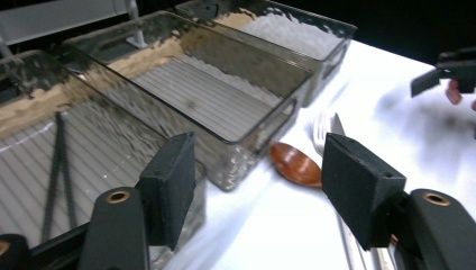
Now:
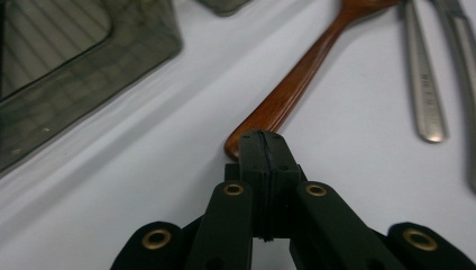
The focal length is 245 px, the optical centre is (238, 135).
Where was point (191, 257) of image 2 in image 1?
on the gripper
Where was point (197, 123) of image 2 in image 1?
out of view
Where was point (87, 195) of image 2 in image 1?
out of view
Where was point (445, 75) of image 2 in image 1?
hidden
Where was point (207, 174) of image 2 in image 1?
out of view
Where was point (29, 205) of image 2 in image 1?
out of view
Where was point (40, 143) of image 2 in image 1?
out of view
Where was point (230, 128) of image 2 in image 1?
out of view
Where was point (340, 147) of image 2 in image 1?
out of view
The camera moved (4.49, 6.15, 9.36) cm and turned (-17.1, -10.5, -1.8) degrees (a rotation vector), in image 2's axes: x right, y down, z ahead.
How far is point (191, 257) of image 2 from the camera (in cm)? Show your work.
Same point in image 1: it moves with the camera, so can't triangulate
Depth ≈ 4.8 cm
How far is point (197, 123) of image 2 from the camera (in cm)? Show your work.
Same point in image 1: out of view, so can't triangulate
Depth ≈ 12.7 cm
